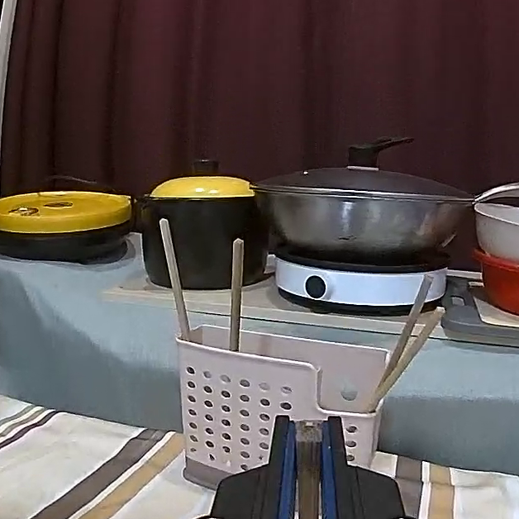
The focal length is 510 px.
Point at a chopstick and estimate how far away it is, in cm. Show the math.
Pixel: (168, 245)
Edges: (163, 217), (186, 341)
Size in the image = √((186 − 163)² + (341 − 217)²) = 126 px
Real size ≈ 11.7 cm
Distance from the camera = focal length × real size ÷ size in the image = 510 × 11.7 ÷ 126 = 47.4 cm
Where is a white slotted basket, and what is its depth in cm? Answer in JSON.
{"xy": [232, 394], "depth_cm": 43.8}
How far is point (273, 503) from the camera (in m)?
0.092
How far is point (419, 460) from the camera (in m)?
0.569
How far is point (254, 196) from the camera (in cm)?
77.6
